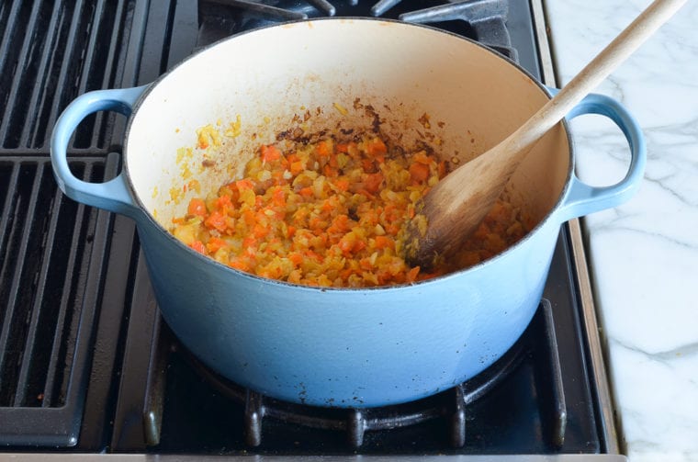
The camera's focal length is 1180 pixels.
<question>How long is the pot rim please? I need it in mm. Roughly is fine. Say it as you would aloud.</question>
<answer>Two hundred fifty-two millimetres.</answer>
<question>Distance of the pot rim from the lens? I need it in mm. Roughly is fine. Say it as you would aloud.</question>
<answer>Six hundred twenty-seven millimetres.</answer>
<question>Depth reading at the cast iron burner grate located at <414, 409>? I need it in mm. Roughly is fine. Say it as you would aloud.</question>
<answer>Seven hundred thirty-seven millimetres.</answer>
